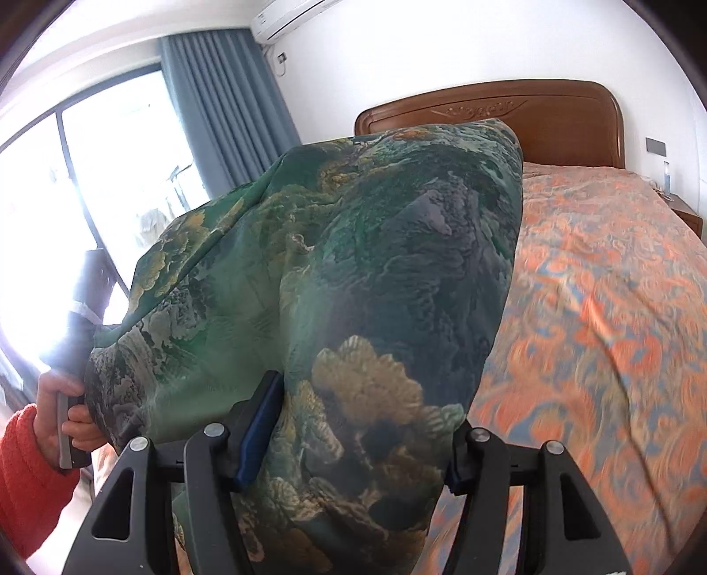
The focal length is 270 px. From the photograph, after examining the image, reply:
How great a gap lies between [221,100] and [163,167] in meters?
0.729

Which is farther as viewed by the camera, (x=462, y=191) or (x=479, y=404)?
(x=479, y=404)

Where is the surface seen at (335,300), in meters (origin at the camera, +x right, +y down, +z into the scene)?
(-0.004, -0.001, 0.080)

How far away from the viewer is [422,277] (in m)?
0.076

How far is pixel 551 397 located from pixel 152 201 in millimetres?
2500

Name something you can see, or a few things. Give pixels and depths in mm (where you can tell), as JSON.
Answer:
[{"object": "blue-grey curtain", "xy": [220, 102], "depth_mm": 1468}, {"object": "air cooler", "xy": [287, 19]}, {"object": "brown wooden headboard", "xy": [552, 115]}, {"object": "bright window", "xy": [89, 176]}, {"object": "orange-red sleeve", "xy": [26, 477]}]

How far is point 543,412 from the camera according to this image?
221mm

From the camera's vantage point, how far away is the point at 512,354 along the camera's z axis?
294 millimetres

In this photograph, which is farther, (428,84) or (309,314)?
(428,84)

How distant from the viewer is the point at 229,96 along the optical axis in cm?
148.6

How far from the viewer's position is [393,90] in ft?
4.478

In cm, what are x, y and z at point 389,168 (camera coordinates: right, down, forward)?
(1.8, -5.9, 10.6)

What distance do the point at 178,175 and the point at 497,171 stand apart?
2.481 m

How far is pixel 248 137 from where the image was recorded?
5.585 ft

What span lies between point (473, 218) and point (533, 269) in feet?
1.501

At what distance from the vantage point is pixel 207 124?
4.729ft

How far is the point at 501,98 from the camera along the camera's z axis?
988mm

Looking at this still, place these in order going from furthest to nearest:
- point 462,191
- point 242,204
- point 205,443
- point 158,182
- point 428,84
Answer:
point 158,182
point 428,84
point 242,204
point 462,191
point 205,443
